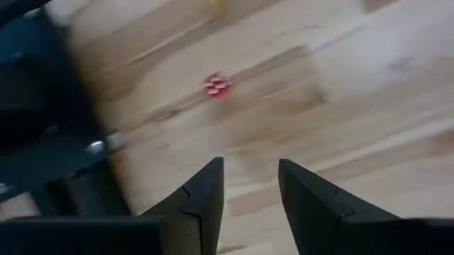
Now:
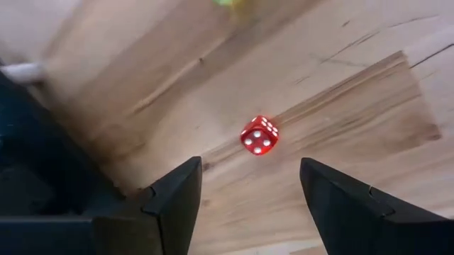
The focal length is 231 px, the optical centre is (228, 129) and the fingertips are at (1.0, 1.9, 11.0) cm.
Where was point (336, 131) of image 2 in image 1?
[266, 91]
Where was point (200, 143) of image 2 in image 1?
[173, 92]
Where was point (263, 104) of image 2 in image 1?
[223, 67]
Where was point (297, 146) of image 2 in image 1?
[242, 99]
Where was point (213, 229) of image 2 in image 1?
[167, 174]
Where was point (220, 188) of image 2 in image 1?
[180, 133]
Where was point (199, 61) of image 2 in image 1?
[186, 33]
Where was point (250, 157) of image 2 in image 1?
[208, 106]
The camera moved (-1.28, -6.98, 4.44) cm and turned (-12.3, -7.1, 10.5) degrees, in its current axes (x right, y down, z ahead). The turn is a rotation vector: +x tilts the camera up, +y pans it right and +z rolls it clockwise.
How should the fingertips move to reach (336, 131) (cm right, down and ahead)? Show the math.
In image 1: (266, 91)
Lens distortion: small
Without the rotation = (266, 91) rotated by (12.3, 7.1, -10.5) degrees = (286, 26)
Parallax in y = 26 - 131 = -105 px
Pixels from centre = 26 - 129 = -103 px
Depth = (focal length * move down - pixels from centre * move ahead) / parallax = (231 * (-6.98) - (-103) * 4.44) / (-105) = (-1612.38 - (-457.32)) / (-105) = -1155.06 / (-105) = 11.0 cm
Right of the camera = (x - centre x) * depth / focal length = (336 - 228) * 11.0 / 231 = 5.1 cm
Down from the camera = (y - centre y) * depth / focal length = (131 - 129) * 11.0 / 231 = 0.1 cm
From the fingertips = (right, down, depth) - fingertips = (5.1, 0.1, 11.0) - (1.0, 1.9, 11.0) = (4.1, -1.8, 0.0) cm
Between the fingers? maybe
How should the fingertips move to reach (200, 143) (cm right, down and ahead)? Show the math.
In image 1: (173, 92)
Lens distortion: small
Without the rotation = (173, 92) rotated by (12.3, 7.1, -10.5) degrees = (190, 49)
Parallax in y = 49 - 143 = -94 px
Pixels from centre = 49 - 129 = -80 px
Depth = (focal length * move down - pixels from centre * move ahead) / parallax = (231 * (-6.98) - (-80) * 4.44) / (-94) = (-1612.38 - (-355.2)) / (-94) = -1257.18 / (-94) = 13.4 cm
Right of the camera = (x - centre x) * depth / focal length = (200 - 228) * 13.4 / 231 = -1.6 cm
Down from the camera = (y - centre y) * depth / focal length = (143 - 129) * 13.4 / 231 = 0.8 cm
From the fingertips = (right, down, depth) - fingertips = (-1.6, 0.8, 13.4) - (1.0, 1.9, 11.0) = (-2.6, -1.1, 2.4) cm
Between the fingers? no
